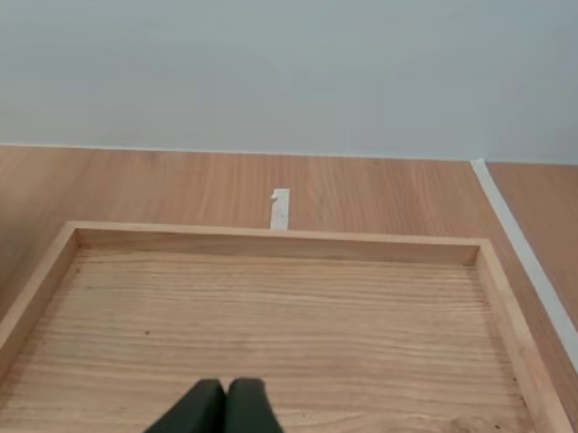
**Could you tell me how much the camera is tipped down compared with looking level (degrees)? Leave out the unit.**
33

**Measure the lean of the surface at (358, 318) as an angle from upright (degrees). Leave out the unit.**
89

